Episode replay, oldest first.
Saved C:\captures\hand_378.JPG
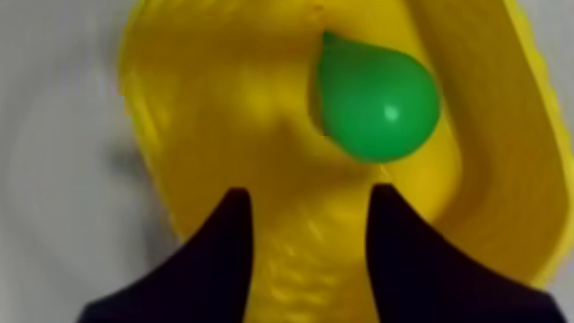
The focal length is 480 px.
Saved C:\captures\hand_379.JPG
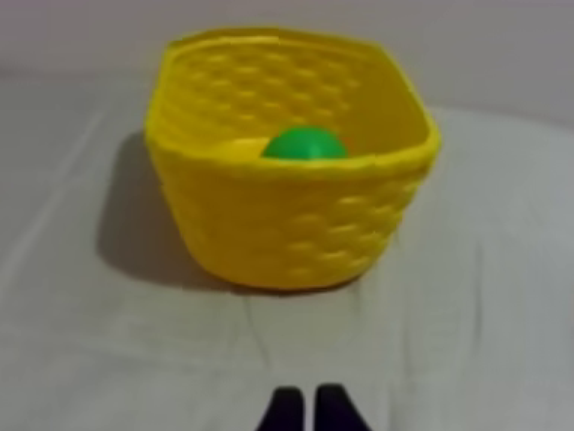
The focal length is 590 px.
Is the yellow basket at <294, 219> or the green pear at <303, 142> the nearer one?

yellow basket

